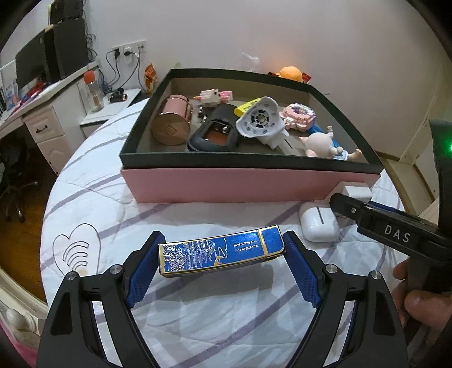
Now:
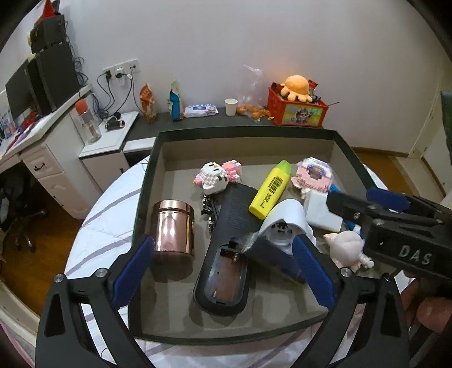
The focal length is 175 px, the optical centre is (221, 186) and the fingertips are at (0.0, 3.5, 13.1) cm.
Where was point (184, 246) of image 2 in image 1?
[184, 116]
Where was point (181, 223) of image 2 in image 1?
[183, 105]
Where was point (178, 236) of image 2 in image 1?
[180, 109]
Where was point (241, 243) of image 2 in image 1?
[229, 122]
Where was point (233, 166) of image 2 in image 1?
[226, 91]
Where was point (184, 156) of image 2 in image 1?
[187, 89]
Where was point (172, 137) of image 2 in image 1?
[181, 74]
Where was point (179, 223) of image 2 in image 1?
[181, 104]
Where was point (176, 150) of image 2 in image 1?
[181, 84]
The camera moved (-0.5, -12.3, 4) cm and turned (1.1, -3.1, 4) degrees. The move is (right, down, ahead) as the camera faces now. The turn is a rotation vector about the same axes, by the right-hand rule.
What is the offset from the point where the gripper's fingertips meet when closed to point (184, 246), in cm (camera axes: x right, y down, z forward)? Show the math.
Same point in image 1: (184, 116)
Lens distortion: too large to triangulate
Depth ~ 14.2 cm
Right of the camera ~ -3.2 cm
Down from the camera ~ 5.1 cm
Offset = (right, down, depth) - fingertips = (-3.2, 5.1, 14.2) - (0.0, 3.5, 13.1) = (-3.2, 1.6, 1.1) cm
Between the fingers? no
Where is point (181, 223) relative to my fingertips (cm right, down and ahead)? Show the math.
Same point in image 1: (183, 105)
Lens distortion: too large to triangulate
Depth ~ 15.3 cm
Right of the camera ~ -3.6 cm
Down from the camera ~ 3.4 cm
Offset = (right, down, depth) - fingertips = (-3.6, 3.4, 15.3) - (0.0, 3.5, 13.1) = (-3.6, -0.1, 2.2) cm
Between the fingers? no
